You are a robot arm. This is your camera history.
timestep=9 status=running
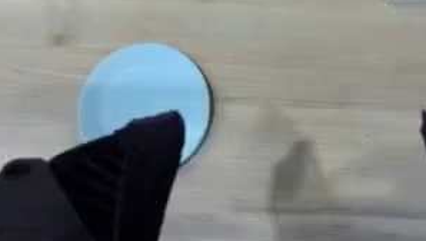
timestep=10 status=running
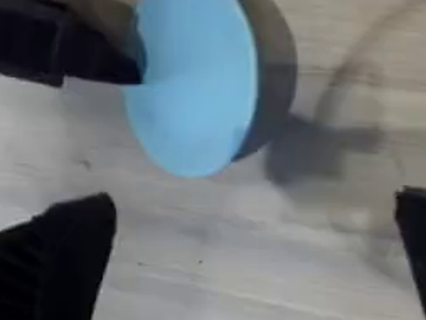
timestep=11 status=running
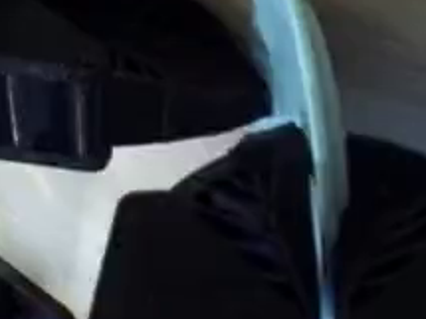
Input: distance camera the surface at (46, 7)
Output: 0.243 m
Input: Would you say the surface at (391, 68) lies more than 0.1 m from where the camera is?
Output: yes
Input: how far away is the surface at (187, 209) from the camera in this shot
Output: 0.151 m
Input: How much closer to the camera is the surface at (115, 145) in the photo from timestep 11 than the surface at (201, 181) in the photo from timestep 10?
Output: 0.155 m
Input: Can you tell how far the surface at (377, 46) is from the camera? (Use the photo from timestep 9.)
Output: 0.432 m
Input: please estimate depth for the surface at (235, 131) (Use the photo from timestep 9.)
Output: 0.450 m
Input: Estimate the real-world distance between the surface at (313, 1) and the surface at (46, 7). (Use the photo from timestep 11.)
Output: 0.087 m
